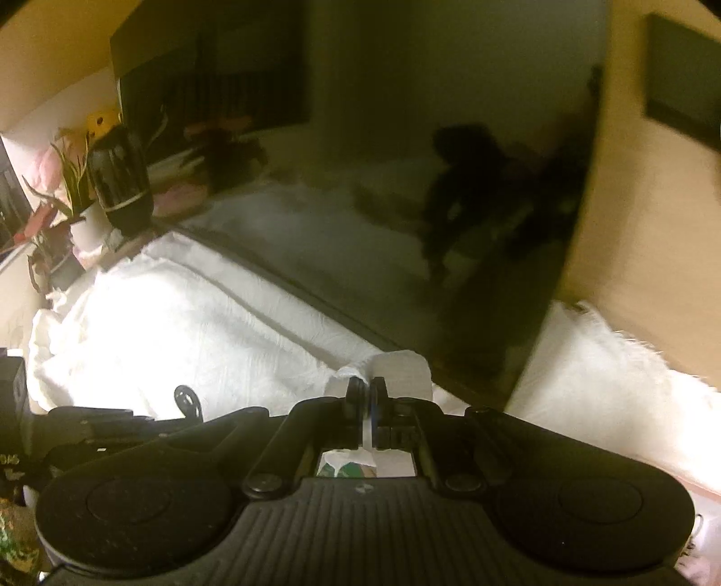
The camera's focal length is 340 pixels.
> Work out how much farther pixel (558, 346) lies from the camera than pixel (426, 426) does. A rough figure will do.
7 inches
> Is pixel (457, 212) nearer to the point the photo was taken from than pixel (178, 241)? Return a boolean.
True
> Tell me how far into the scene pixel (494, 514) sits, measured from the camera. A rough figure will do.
2 inches
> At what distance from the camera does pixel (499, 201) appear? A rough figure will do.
6 inches
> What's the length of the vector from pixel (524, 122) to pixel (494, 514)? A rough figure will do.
6 inches
